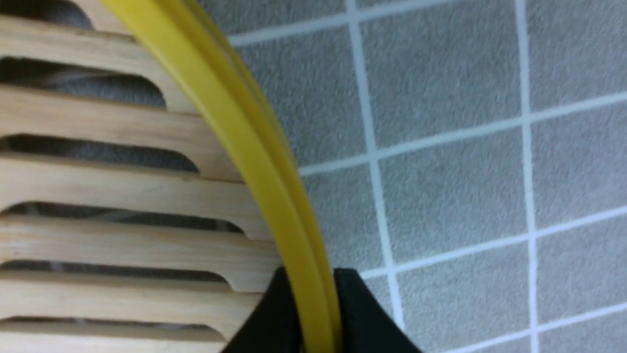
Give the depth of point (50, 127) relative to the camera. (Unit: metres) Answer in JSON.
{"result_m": 0.096}

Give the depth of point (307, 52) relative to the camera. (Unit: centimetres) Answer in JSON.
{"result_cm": 12.5}

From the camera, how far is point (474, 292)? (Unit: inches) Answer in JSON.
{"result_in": 6.2}

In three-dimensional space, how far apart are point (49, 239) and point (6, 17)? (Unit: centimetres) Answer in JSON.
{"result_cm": 4.4}

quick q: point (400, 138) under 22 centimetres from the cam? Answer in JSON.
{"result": true}

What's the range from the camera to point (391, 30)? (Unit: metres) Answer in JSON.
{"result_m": 0.127}

